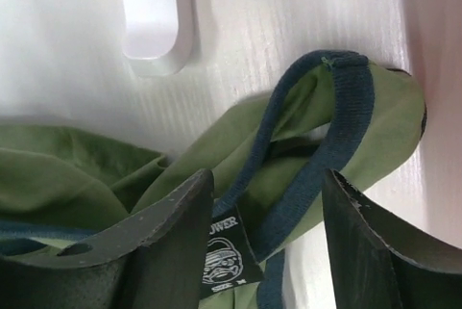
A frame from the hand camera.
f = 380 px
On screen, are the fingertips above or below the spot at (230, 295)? above
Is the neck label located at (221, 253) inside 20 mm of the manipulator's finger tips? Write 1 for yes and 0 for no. 0
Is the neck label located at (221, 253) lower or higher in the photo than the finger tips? lower
